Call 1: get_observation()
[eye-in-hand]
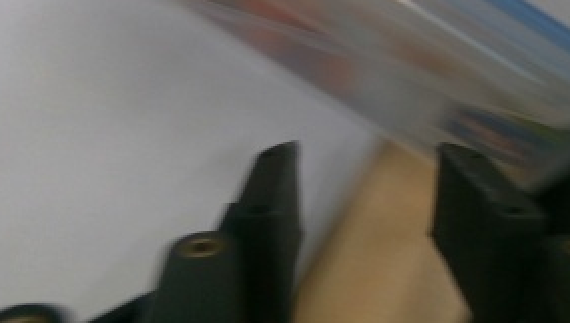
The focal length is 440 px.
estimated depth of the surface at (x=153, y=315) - 5.9 centimeters.
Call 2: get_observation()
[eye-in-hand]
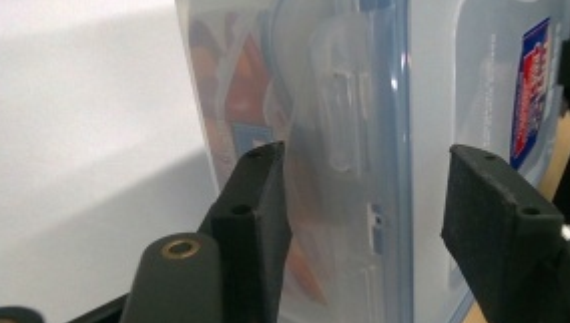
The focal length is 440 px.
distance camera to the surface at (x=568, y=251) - 6.8 centimeters.
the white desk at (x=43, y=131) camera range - 15.6 centimeters.
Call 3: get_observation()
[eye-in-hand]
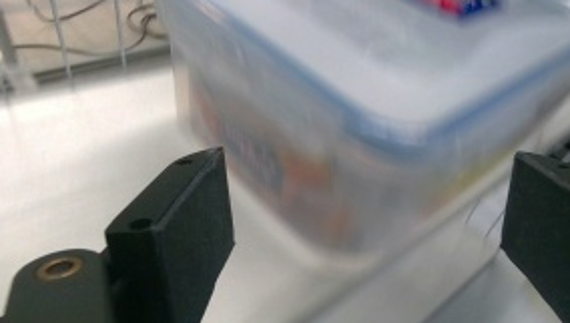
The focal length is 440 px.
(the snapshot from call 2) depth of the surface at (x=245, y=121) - 13.8 centimeters.
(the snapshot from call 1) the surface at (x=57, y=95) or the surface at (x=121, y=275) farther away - The surface at (x=57, y=95).
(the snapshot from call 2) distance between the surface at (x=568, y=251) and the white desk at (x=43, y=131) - 15.8 centimeters.
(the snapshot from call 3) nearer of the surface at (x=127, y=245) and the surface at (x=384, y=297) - The surface at (x=127, y=245).
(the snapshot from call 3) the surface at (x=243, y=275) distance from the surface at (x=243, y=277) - 0.2 centimeters.
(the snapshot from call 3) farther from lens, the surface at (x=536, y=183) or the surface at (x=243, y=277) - The surface at (x=243, y=277).
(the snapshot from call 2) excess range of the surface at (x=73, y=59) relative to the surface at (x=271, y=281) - 9.0 centimeters.
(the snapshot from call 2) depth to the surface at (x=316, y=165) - 11.7 centimeters.
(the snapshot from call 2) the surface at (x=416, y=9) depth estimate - 9.5 centimeters.
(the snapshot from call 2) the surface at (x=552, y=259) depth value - 7.4 centimeters.
